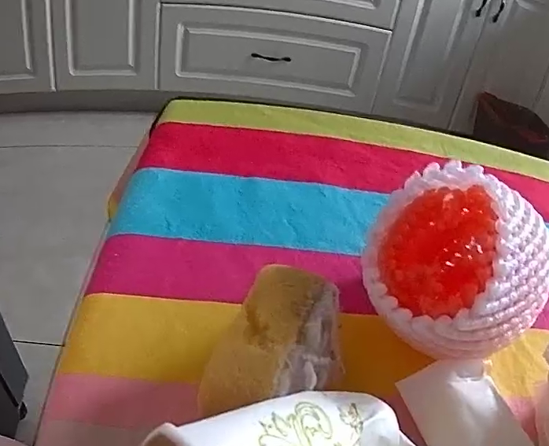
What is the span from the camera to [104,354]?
0.636 feet

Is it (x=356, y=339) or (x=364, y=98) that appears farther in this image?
(x=364, y=98)

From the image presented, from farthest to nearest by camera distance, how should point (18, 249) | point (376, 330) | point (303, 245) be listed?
point (18, 249) → point (303, 245) → point (376, 330)

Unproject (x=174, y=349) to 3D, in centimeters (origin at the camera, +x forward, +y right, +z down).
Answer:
(20.0, -4.3, 5.3)

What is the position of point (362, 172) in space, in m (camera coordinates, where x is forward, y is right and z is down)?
(0.332, 0.060, -0.036)

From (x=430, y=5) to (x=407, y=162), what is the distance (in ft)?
4.328

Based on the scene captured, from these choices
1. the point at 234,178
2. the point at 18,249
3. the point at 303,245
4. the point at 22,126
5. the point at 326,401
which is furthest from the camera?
the point at 22,126

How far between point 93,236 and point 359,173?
0.980 m

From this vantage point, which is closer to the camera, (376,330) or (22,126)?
(376,330)

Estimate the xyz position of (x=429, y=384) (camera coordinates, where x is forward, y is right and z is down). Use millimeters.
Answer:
(178, 62, 62)

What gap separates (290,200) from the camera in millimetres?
294

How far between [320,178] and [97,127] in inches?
57.61

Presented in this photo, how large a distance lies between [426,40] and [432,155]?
4.295ft

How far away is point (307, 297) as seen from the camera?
0.165 meters

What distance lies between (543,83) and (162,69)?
4.366ft

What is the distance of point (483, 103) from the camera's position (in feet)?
5.026

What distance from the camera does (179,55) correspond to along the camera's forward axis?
1.546 metres

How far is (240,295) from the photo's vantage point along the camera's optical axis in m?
0.229

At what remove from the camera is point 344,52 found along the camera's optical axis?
60.37 inches

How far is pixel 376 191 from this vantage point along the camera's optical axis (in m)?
0.316

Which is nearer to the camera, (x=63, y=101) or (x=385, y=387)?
(x=385, y=387)

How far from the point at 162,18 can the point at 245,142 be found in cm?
132.6

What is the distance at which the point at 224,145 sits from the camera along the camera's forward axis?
1.107 feet
